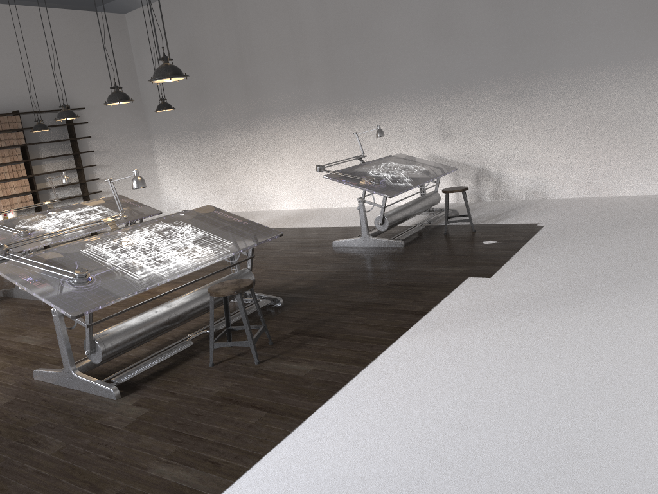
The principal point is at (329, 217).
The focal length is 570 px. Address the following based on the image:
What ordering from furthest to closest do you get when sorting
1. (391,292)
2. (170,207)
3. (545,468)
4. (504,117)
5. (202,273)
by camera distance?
(170,207) → (504,117) → (202,273) → (391,292) → (545,468)

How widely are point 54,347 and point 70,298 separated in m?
1.53

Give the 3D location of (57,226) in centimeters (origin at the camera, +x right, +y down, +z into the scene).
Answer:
(-335, 12, 701)

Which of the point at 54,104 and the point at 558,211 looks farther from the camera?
the point at 54,104

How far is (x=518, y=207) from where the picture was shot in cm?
781

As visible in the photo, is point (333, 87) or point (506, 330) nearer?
point (506, 330)

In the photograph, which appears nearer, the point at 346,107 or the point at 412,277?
the point at 412,277

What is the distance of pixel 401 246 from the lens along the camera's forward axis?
6.52m

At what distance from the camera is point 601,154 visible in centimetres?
758

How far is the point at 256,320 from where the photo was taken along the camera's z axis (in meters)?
4.74

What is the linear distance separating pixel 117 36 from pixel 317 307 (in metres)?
9.39

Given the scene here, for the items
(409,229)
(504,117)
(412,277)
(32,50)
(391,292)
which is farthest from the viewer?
(32,50)

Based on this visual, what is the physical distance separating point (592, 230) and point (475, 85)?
3.13 metres

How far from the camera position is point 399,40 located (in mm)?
8787

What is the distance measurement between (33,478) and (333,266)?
368 cm

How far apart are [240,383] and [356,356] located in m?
0.77

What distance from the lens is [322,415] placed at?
3067mm

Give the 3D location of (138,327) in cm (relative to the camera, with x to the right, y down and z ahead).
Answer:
(-135, 78, 403)

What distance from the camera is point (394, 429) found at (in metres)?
2.84

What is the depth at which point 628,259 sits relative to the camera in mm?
4914

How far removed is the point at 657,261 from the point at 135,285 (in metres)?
4.15

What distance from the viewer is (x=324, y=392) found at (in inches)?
131

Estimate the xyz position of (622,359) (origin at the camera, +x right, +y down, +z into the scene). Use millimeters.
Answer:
(1650, 798, 3200)
